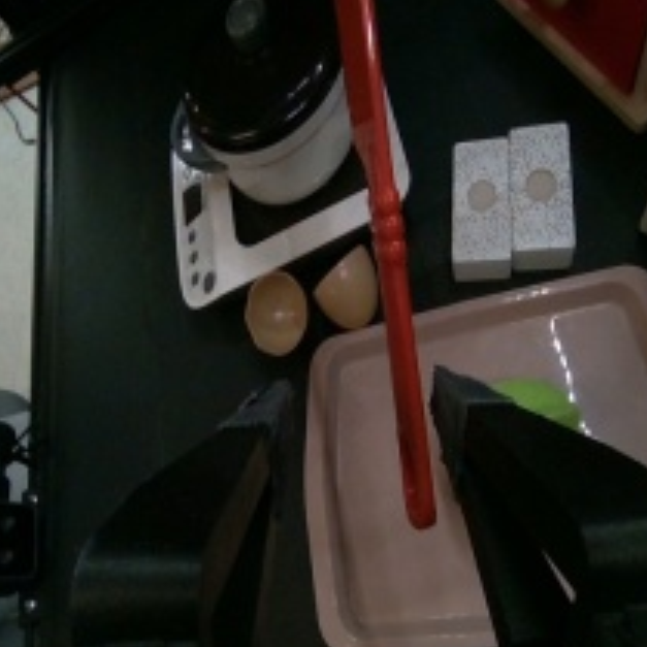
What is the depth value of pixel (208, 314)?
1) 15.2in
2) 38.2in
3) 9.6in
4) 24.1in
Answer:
1) 15.2in
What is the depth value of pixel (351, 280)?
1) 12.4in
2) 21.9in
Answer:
1) 12.4in
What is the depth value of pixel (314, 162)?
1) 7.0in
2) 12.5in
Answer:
2) 12.5in
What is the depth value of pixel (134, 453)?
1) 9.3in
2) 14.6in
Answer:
2) 14.6in
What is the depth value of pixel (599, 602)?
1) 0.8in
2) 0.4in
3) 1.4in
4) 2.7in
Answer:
4) 2.7in
